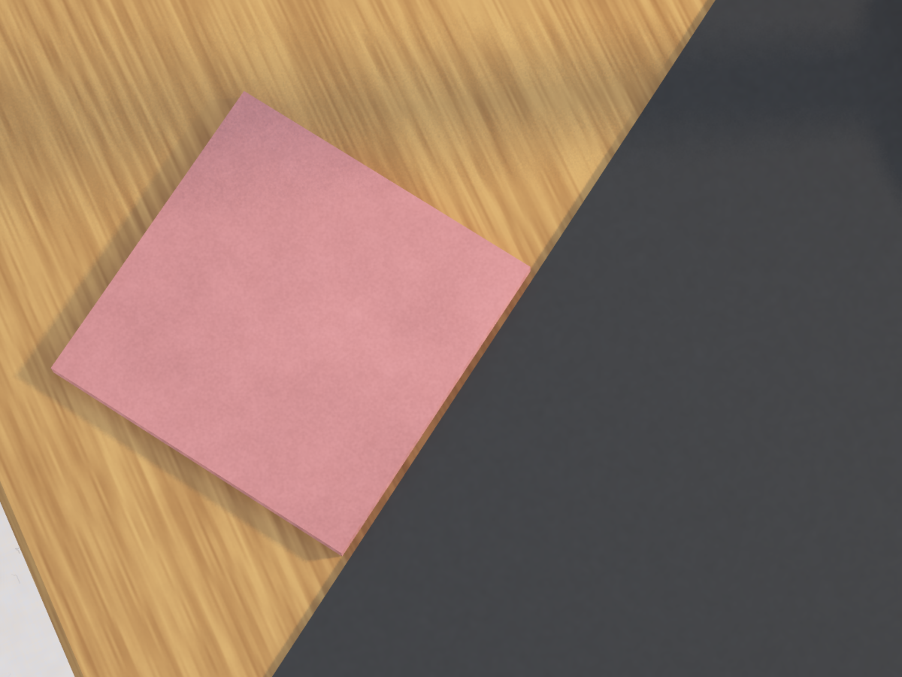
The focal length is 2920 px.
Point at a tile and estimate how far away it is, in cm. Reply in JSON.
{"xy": [292, 322], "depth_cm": 67.3}
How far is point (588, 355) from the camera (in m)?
0.674
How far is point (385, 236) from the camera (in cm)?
67.9
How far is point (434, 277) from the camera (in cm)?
67.6
